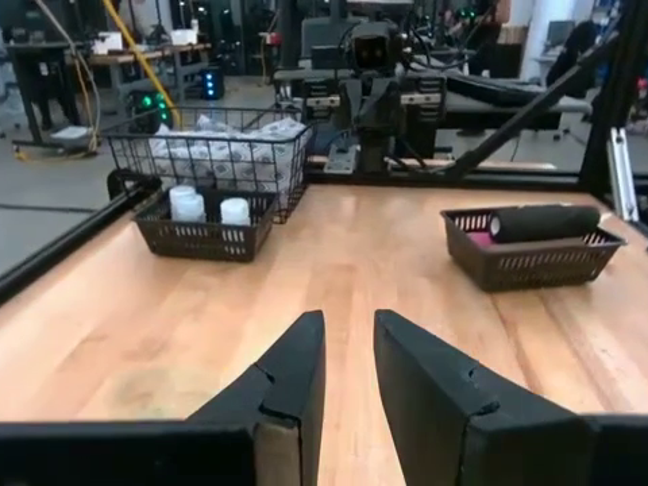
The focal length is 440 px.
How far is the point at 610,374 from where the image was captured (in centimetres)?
35.0

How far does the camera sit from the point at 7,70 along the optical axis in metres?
4.28

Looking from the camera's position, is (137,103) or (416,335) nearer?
(416,335)

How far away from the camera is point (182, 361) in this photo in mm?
359

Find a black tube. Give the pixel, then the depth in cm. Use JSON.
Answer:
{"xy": [546, 223], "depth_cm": 46.1}

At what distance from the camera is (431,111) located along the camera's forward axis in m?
0.55

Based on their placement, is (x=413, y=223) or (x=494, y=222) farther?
(x=413, y=223)

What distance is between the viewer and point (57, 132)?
13.851 feet

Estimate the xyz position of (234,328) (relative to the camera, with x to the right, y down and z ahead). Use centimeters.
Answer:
(-8.3, 7.9, 39.9)

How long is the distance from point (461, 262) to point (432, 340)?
1.398 feet

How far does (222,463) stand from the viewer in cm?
3.5

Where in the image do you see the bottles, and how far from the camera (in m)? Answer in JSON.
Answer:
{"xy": [235, 212], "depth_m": 0.511}

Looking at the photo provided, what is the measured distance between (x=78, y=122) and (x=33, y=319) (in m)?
4.86

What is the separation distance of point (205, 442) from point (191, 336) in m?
0.38

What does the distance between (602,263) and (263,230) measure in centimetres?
37.3

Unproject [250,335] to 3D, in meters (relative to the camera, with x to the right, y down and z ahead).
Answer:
(-0.067, 0.083, 0.391)

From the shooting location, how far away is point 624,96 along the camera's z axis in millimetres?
659

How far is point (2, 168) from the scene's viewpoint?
3.74 metres

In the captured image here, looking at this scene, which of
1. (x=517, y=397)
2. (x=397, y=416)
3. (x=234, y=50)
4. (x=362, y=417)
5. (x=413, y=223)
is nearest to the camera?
(x=517, y=397)
